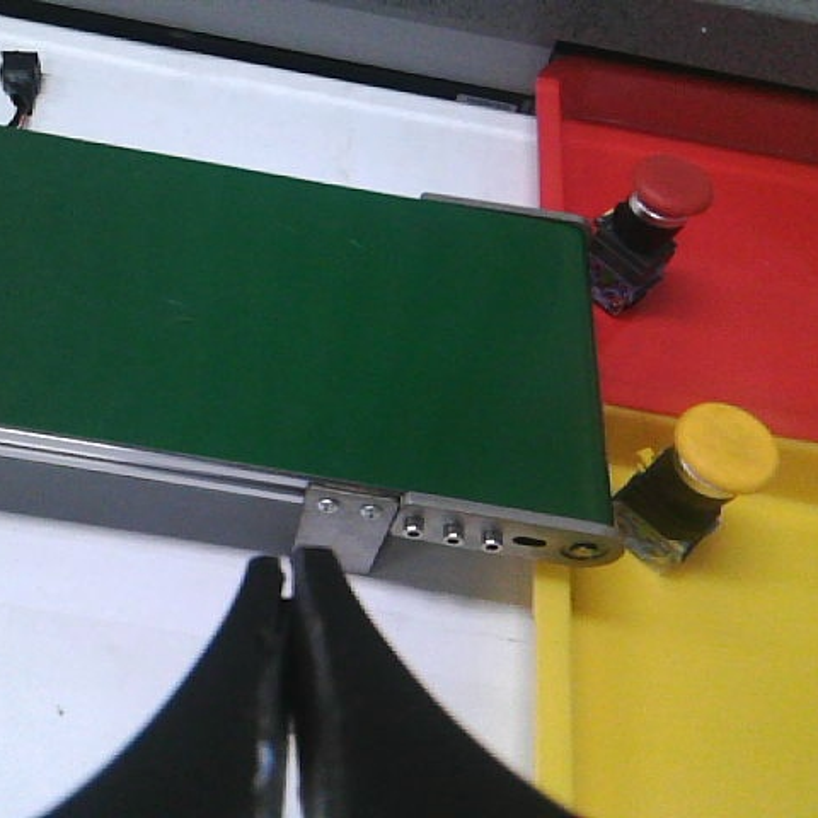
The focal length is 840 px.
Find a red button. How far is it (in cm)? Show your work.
Pixel: (672, 186)
Endpoints: (634, 186), (711, 186)
Size in pixels = 711 − 634 = 77 px
True size ≈ 3.6 cm
Depth = focal length × true size ÷ size in pixels = 840 × 3.6 ÷ 77 = 39.3 cm
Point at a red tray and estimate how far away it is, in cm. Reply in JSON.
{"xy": [737, 328], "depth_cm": 44.5}
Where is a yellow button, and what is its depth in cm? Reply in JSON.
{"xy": [725, 447], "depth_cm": 30.9}
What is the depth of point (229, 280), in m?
0.340
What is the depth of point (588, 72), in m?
0.502
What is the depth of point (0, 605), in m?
0.328
